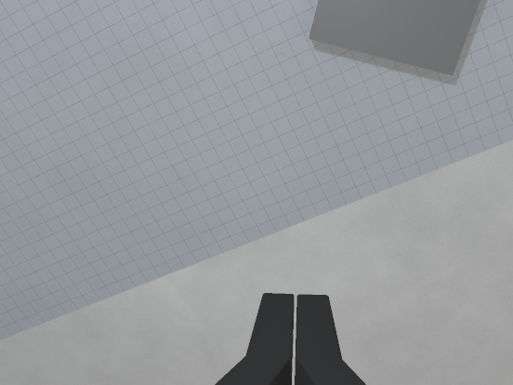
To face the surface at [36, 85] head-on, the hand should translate 133 mm to the left and 33 mm up.
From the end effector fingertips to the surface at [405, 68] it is 149 mm.
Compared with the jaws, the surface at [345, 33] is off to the right.
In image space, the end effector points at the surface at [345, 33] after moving up.
